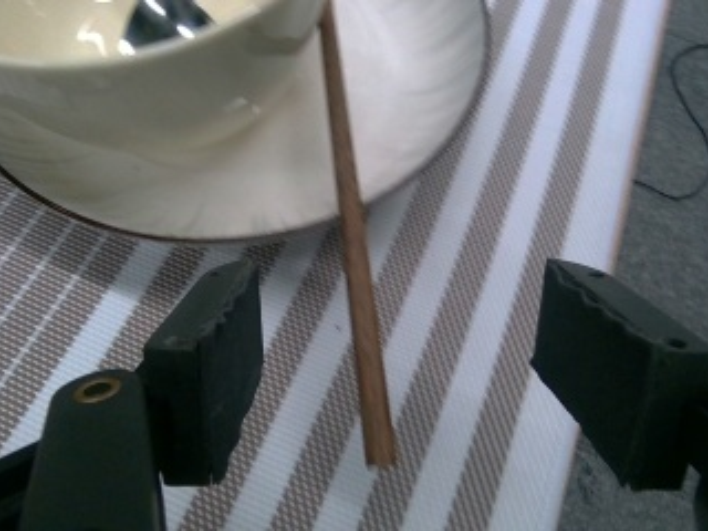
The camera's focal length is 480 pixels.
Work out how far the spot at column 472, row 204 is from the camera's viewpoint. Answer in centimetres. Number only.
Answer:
17.6
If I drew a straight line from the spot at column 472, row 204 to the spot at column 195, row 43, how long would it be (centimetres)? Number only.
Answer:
10.9
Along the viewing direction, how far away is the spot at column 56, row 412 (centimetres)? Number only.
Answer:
6.2
